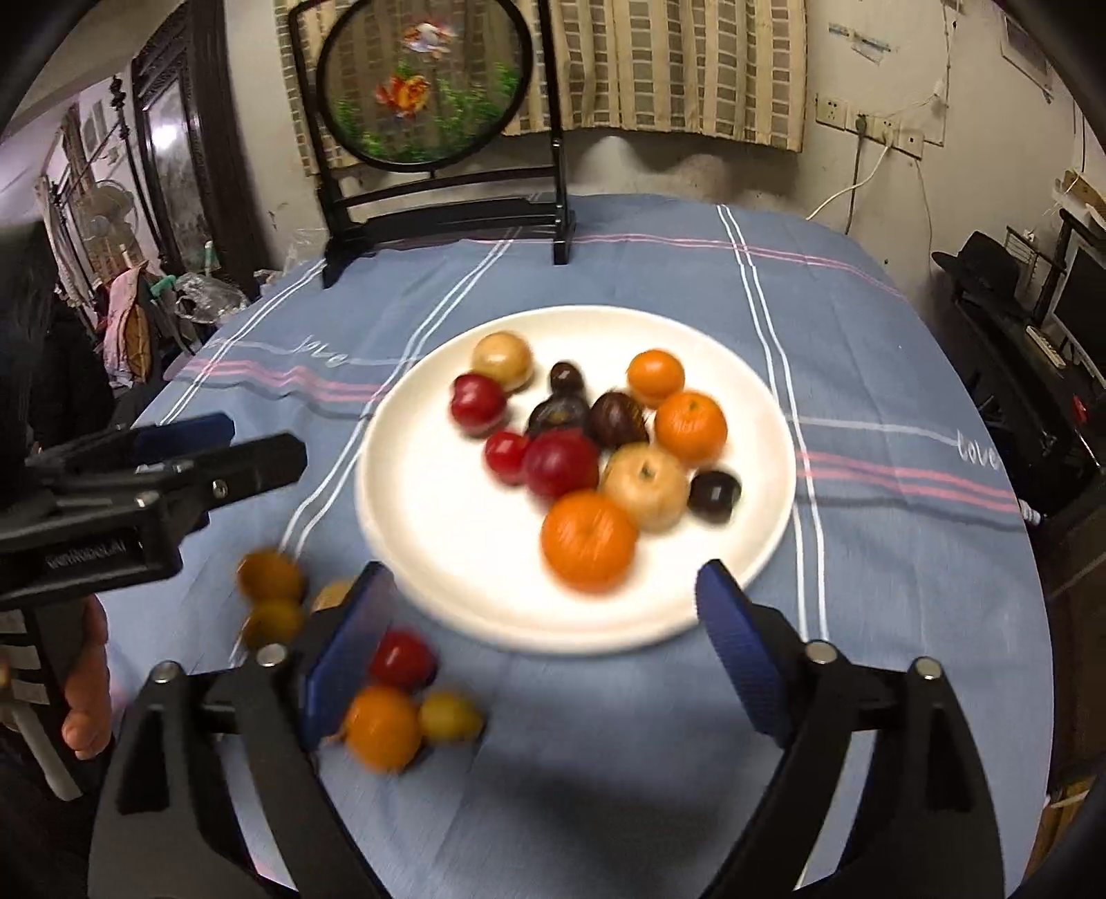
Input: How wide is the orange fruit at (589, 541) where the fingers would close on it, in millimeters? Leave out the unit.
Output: 43
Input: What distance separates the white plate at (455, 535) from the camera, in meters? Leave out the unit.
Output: 0.231
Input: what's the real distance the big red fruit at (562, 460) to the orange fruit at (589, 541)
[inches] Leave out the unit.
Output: 1.7
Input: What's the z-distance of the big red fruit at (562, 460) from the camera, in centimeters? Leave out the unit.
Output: 20.6
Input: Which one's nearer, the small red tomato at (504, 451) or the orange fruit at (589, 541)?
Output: orange fruit
